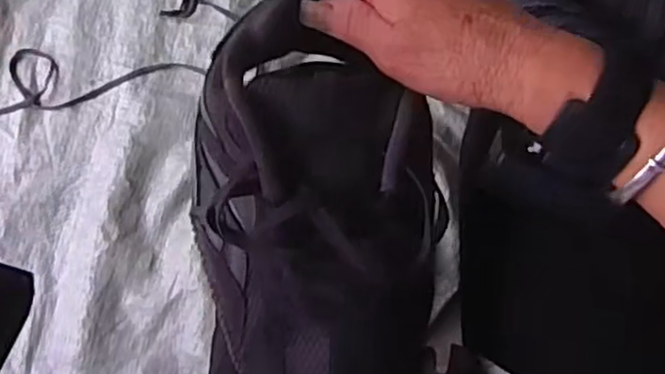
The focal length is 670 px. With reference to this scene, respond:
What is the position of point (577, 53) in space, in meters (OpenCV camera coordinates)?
(0.106, -0.058, 0.283)

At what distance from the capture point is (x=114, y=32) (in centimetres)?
86.6

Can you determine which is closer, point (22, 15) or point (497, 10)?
point (497, 10)

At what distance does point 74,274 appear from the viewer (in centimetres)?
81.5

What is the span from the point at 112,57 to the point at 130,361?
366 millimetres

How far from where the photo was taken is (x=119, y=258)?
807 millimetres

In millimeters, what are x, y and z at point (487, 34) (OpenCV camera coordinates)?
(69, -68, 293)

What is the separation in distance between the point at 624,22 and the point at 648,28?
0.03 meters

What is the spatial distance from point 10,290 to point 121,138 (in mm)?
550

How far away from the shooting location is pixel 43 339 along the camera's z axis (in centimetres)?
81.0

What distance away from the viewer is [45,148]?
845mm

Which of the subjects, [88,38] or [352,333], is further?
[88,38]

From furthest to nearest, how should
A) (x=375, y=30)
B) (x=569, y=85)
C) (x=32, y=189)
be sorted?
(x=32, y=189) → (x=375, y=30) → (x=569, y=85)

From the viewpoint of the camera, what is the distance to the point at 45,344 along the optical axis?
2.652 ft

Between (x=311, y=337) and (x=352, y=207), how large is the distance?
0.07 m

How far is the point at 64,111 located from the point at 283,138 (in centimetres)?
61.2

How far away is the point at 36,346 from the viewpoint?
2.651 ft

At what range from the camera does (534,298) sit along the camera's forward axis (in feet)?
1.51

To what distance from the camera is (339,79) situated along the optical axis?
329 millimetres

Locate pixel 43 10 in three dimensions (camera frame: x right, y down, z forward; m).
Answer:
(-0.351, -0.216, 0.871)

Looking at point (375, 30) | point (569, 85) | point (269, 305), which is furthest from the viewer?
point (269, 305)

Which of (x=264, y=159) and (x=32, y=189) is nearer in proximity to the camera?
(x=264, y=159)

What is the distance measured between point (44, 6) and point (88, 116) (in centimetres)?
14.9
